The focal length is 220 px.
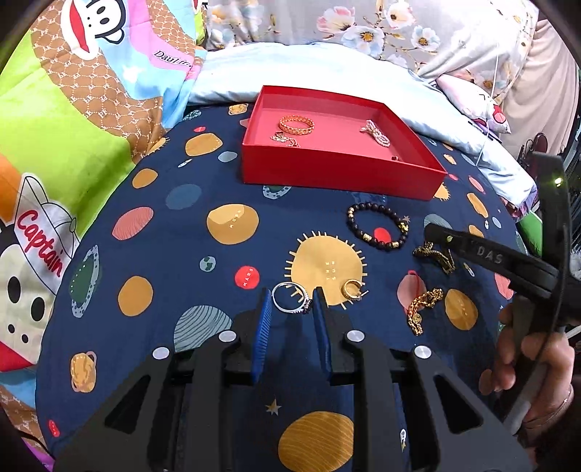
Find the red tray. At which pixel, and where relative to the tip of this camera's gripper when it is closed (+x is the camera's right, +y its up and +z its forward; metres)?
(341, 172), offset (0.053, 0.100, 0.091)

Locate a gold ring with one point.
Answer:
[351, 288]

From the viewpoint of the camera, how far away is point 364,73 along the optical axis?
65.1cm

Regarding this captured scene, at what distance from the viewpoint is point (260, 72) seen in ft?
1.431

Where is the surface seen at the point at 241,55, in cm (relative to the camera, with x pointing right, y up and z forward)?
(-18.4, 67.5, 61.9)

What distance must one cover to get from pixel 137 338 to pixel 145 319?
0.055ft

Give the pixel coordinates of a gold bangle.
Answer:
[296,124]

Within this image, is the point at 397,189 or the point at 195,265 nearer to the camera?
the point at 195,265

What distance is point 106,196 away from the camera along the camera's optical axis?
8.02 inches

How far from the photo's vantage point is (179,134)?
301mm

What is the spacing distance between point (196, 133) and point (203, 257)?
230mm

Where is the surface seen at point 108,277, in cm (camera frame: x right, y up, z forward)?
(-16.1, -3.7, 14.6)

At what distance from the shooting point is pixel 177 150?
26.9 centimetres

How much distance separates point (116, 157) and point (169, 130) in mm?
134

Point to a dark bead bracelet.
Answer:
[377, 226]

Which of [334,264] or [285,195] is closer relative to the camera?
[334,264]

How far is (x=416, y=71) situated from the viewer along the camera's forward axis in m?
0.826

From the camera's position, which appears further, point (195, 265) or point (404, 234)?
point (404, 234)

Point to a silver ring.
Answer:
(290, 297)

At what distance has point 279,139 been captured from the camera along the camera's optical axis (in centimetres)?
29.6

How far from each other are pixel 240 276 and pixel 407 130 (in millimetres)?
326

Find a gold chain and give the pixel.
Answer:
(415, 307)

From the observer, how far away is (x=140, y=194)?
21.1 cm
